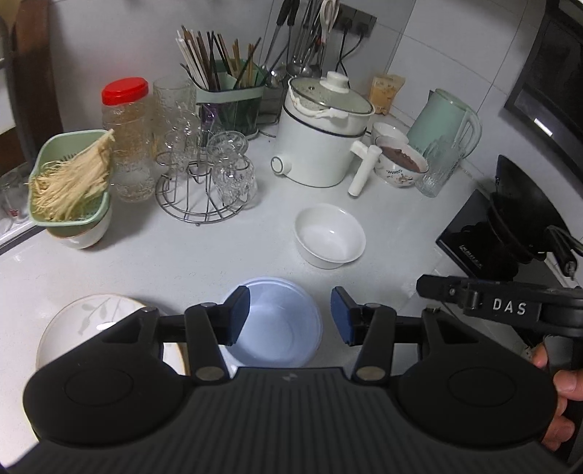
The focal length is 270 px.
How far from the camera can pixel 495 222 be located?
546 millimetres

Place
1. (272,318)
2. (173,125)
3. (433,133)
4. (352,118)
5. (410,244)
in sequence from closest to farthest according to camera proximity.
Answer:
(272,318) → (173,125) → (352,118) → (410,244) → (433,133)

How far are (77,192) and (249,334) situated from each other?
0.931ft

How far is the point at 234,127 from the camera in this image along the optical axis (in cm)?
55.2

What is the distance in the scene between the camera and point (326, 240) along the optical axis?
18.06 inches

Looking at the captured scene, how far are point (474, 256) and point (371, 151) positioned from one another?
13.61 inches

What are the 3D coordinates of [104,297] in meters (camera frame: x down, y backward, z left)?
(0.077, -0.247, 0.210)

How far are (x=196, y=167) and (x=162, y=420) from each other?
509 millimetres

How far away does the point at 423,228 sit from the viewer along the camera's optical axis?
21.78 inches

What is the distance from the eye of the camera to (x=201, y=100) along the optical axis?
1.477 feet

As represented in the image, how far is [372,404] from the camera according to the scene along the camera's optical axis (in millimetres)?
48

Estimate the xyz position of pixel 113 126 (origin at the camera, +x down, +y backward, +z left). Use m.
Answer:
(-0.149, -0.315, 0.259)

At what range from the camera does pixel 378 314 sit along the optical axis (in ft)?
0.319

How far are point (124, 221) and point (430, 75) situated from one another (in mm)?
1055

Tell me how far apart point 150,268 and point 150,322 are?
299mm

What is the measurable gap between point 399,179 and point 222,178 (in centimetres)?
40.3

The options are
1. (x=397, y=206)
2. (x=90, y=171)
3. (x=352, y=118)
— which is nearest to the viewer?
(x=90, y=171)

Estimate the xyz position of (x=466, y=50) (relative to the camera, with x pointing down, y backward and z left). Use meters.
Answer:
(-0.621, -0.647, -0.613)

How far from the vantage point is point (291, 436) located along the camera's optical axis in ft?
0.133

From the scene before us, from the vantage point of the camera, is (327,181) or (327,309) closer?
(327,309)

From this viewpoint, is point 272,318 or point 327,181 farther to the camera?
point 327,181

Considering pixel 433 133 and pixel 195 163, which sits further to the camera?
pixel 433 133

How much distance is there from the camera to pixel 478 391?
44 mm
